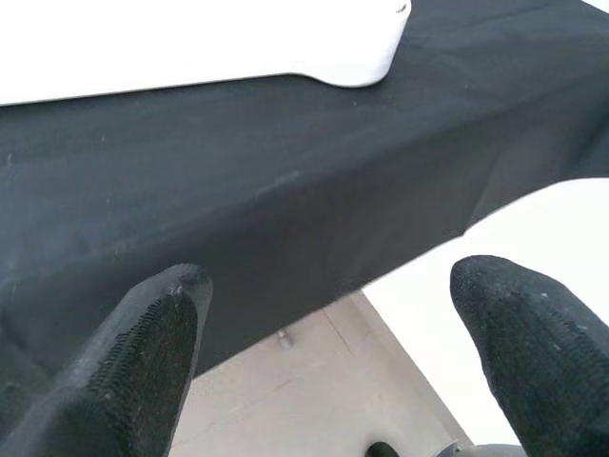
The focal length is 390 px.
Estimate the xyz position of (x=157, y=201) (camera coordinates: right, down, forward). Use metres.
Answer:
(-0.071, -0.013, 0.180)

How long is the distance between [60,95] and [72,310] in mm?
118

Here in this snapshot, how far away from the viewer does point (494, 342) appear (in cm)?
8.2

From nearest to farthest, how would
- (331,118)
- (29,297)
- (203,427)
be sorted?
(29,297)
(331,118)
(203,427)

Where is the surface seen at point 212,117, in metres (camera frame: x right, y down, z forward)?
(-0.054, -0.061, 0.215)

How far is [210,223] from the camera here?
0.184 m

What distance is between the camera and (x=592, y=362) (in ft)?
0.201

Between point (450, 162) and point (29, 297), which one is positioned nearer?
point (29, 297)

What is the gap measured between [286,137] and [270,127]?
12 millimetres

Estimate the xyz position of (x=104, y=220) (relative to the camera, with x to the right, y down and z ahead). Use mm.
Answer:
(-91, -4, 171)

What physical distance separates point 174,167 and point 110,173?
1.17 inches

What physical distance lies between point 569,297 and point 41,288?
18.2 cm

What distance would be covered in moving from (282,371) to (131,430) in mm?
836

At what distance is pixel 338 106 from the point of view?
0.234 meters

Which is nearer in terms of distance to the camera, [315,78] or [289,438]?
[315,78]

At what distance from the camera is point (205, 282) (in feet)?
0.318

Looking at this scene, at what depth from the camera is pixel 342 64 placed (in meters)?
0.236

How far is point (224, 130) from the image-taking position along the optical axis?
0.210 metres

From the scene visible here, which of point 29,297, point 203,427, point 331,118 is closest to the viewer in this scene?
point 29,297

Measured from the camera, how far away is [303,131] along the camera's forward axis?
21.6 centimetres

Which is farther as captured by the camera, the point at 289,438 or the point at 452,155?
the point at 289,438

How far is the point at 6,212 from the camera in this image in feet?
0.548
